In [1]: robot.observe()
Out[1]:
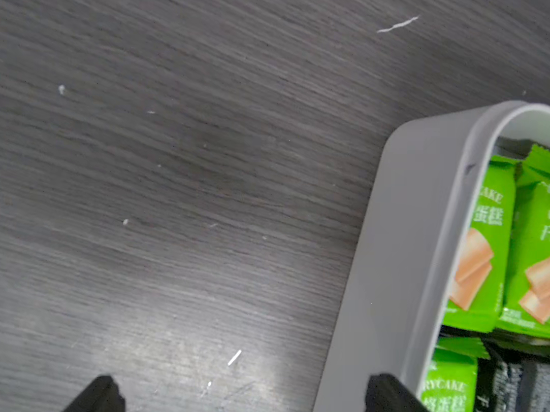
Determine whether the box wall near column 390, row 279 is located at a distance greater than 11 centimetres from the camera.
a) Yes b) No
a
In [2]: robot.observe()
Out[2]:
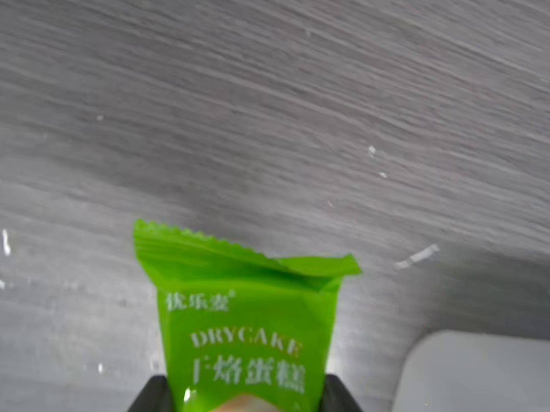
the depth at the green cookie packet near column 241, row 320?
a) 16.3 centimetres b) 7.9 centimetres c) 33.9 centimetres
b
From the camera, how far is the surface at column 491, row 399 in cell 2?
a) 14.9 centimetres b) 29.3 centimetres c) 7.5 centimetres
a
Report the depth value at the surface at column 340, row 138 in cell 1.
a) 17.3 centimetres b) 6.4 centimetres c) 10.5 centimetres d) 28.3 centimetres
a
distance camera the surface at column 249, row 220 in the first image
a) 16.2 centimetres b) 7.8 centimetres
a
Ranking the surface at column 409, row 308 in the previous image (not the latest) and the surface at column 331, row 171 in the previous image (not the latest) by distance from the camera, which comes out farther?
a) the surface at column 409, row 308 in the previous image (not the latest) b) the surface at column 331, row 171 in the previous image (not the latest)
b
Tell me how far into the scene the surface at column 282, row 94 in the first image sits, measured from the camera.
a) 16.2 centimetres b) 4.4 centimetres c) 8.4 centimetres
a
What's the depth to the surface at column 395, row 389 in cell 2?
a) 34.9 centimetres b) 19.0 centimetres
b
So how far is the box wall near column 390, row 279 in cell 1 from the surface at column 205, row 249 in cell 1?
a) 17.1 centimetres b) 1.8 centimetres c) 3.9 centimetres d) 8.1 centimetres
d
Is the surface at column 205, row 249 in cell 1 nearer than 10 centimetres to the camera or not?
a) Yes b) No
b
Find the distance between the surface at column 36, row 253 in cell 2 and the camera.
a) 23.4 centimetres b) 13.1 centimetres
b
